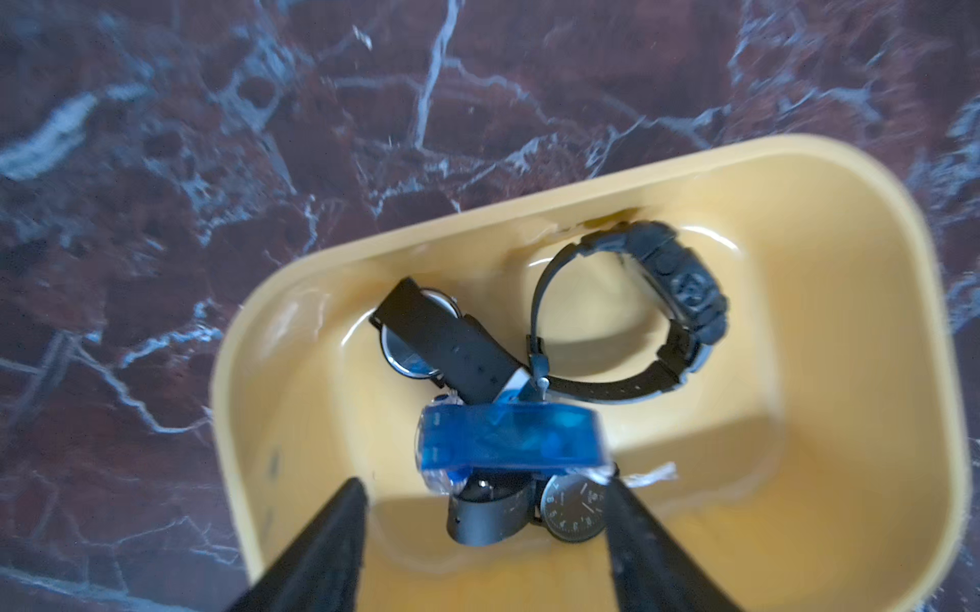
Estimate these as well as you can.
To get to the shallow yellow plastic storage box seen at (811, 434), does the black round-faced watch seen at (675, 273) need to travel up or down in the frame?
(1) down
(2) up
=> (1) down
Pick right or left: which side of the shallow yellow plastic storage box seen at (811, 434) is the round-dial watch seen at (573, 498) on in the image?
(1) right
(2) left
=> (2) left
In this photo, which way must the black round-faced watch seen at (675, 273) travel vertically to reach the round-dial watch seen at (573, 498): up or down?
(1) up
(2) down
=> (2) down
